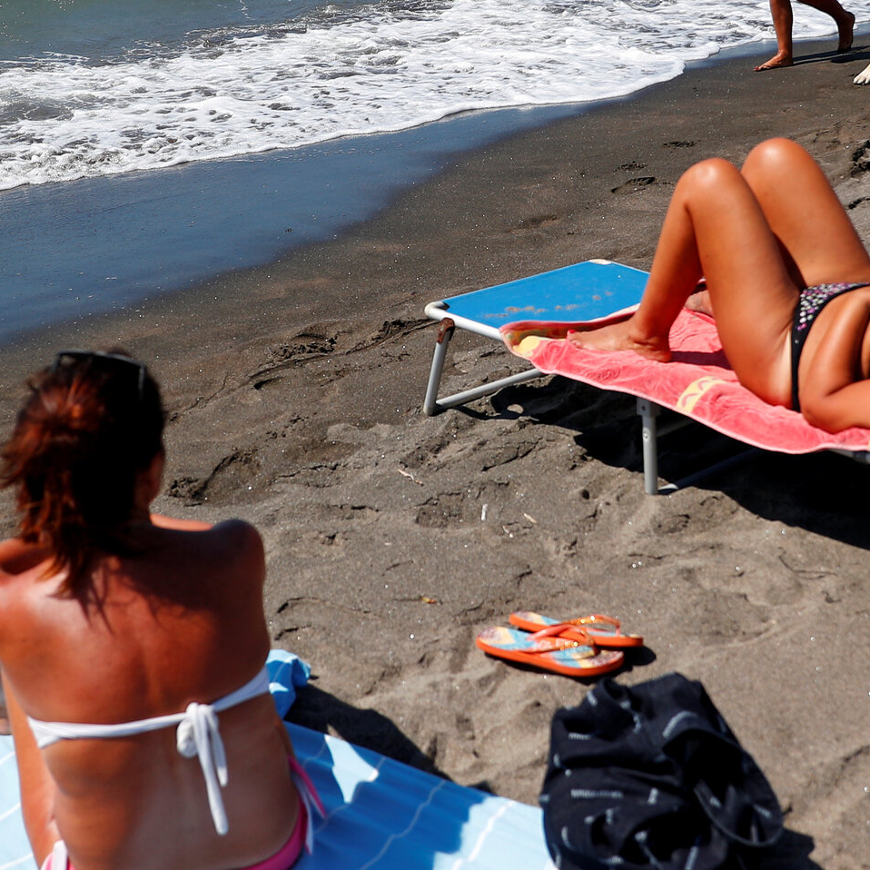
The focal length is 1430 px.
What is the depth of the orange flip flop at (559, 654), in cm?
338.7
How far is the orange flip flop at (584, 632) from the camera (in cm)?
347.3
